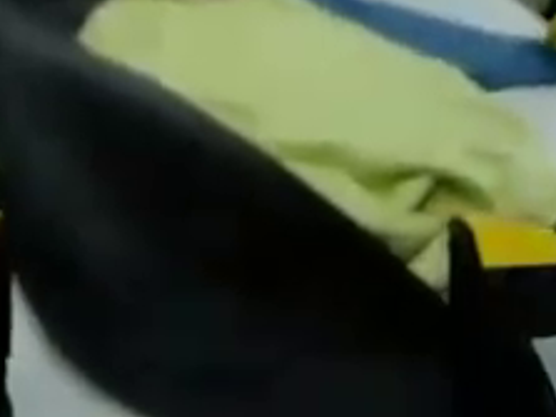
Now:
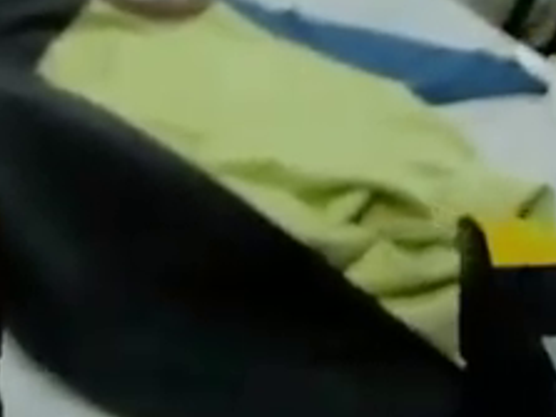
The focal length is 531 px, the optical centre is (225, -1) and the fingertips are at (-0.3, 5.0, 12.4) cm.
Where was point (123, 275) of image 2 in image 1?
[171, 261]
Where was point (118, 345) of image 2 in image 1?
[160, 337]
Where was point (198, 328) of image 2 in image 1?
[251, 321]
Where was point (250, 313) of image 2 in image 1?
[308, 306]
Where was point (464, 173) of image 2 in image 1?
[524, 162]
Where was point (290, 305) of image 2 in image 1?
[341, 297]
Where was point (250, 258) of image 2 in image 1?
[305, 245]
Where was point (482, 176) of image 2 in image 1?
[541, 166]
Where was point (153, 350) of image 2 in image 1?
[193, 340]
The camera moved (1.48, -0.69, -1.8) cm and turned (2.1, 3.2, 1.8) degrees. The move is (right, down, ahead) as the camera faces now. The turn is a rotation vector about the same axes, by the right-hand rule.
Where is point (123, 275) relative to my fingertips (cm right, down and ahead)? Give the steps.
Match in image 1: (171, 261)
Lens distortion: too large to triangulate
Depth ≈ 17.4 cm
Right of the camera ≈ -3.8 cm
Down from the camera ≈ 10.2 cm
From the fingertips = (right, down, depth) - fingertips = (-3.8, 10.2, 17.4) - (-0.3, 5.0, 12.4) = (-3.5, 5.2, 5.0) cm
Would closing now pinch that exact spot? no
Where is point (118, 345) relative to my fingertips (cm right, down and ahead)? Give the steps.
Match in image 1: (160, 337)
Lens distortion: too large to triangulate
Depth ≈ 15.2 cm
Right of the camera ≈ -3.7 cm
Down from the camera ≈ 12.0 cm
From the fingertips = (right, down, depth) - fingertips = (-3.7, 12.0, 15.2) - (-0.3, 5.0, 12.4) = (-3.4, 7.0, 2.8) cm
Would closing now pinch that exact spot? no
